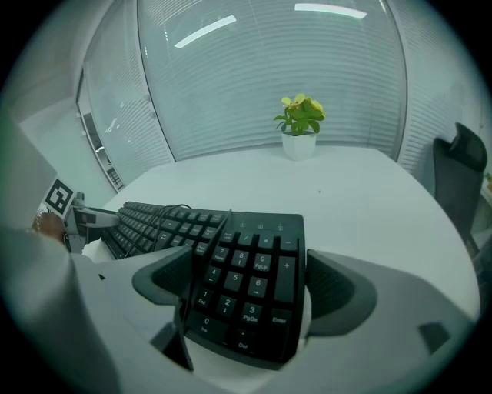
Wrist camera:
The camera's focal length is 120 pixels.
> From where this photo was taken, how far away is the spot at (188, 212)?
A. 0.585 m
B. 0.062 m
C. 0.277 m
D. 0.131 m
D.
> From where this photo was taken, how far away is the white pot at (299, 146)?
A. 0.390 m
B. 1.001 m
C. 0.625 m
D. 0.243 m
D.
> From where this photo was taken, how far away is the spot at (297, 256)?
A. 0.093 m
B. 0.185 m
A.
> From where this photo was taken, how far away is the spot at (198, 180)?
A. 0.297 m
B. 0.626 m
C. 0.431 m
A.
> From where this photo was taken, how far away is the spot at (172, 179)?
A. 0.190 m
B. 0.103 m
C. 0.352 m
C.
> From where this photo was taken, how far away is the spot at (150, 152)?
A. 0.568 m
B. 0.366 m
A.
